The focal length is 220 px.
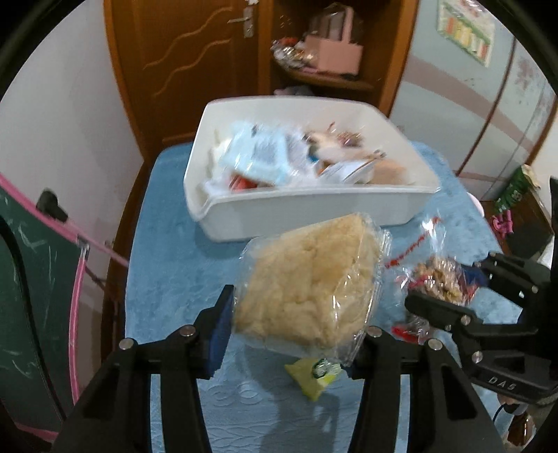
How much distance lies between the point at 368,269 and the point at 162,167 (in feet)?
1.24

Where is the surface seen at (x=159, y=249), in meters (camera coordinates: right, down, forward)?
(-0.151, 0.016, 0.246)

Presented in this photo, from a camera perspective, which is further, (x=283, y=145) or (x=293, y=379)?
(x=283, y=145)

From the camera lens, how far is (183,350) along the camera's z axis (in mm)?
63

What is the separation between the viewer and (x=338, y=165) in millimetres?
236

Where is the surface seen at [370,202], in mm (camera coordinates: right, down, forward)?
(102, -37, 218)

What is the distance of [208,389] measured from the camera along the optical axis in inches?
6.41

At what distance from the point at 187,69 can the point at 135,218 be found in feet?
3.02

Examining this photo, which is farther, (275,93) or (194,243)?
(275,93)

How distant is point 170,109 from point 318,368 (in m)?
1.43

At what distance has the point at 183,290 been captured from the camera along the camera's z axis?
219 millimetres

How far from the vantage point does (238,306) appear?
96 mm

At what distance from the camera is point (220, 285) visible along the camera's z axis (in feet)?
0.74

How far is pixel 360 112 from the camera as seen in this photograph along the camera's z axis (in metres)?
0.35

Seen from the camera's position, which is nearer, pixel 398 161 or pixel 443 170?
pixel 398 161

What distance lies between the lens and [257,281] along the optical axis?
3.69 inches

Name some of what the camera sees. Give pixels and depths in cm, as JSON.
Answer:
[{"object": "small yellow packet", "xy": [314, 378], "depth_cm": 16.3}, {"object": "blue fuzzy cloth", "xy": [166, 250], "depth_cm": 24.5}, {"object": "white bin", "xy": [303, 216], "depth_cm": 22.8}, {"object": "wrapped cake", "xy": [306, 282], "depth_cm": 7.7}]

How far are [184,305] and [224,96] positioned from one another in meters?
1.25
